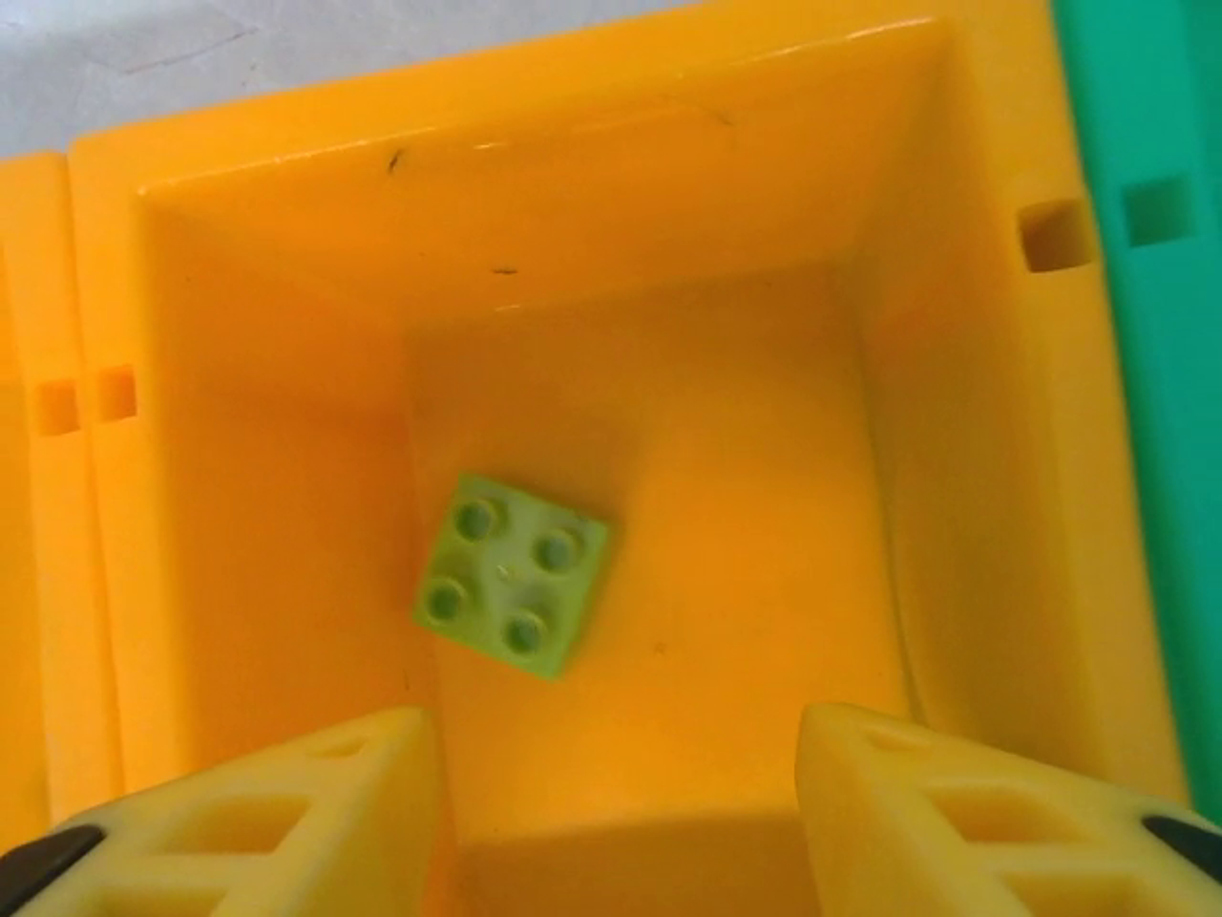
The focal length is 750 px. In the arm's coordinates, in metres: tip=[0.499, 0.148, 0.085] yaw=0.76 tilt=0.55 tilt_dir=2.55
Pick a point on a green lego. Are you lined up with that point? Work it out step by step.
Green lego: pixel (516, 562)
Spot straight below the gripper: (654, 651)
Gap right in the image ≈ -0.025 m
Gap up in the image ≈ 0.020 m
Image right, in the arm's axes = (cos(yaw), sin(yaw)) = (cos(0.76), sin(0.76)) = (0.725, 0.689)
Image up, in the arm's axes = (-sin(yaw), cos(yaw)) = (-0.689, 0.725)
Move = gap right × image right + gap up × image up = -0.025 × (0.725, 0.689) + 0.020 × (-0.689, 0.725) = (-0.032, -0.003) m
New position = tip + move = (0.499, 0.148) + (-0.032, -0.003) = (0.467, 0.145) m
Distance to move = √((-0.032)² + (-0.003)²) = 0.032 m
Lined up (within 0.02 m)? 0.032 ≥ 0.02, so no
